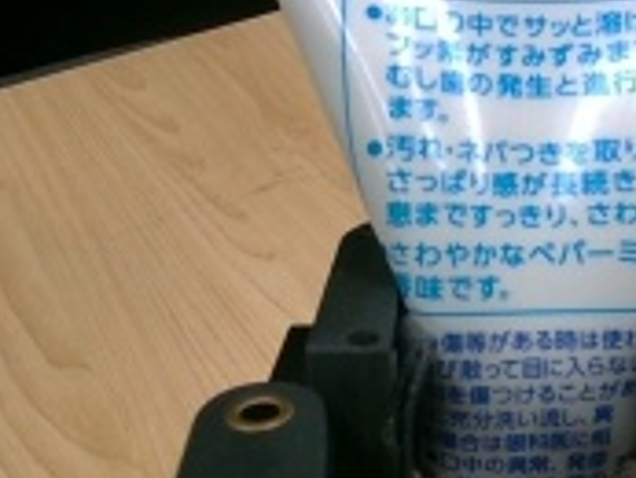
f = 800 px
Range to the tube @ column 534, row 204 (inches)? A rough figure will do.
3 in
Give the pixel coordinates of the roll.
Not in view
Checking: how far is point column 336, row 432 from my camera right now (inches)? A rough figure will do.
3 in
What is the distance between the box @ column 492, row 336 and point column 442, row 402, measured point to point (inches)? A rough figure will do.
Not in this picture
